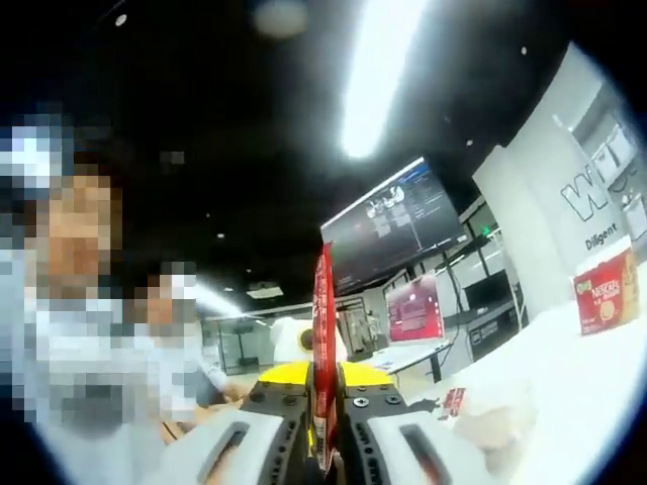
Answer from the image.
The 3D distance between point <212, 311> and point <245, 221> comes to three hundred twelve centimetres.
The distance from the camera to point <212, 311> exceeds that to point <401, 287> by three hundred eighty-one centimetres.
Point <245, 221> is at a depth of two hundred sixty-eight centimetres.
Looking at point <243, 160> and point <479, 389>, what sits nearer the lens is point <479, 389>.
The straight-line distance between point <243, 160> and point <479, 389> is two hundred thirty centimetres.
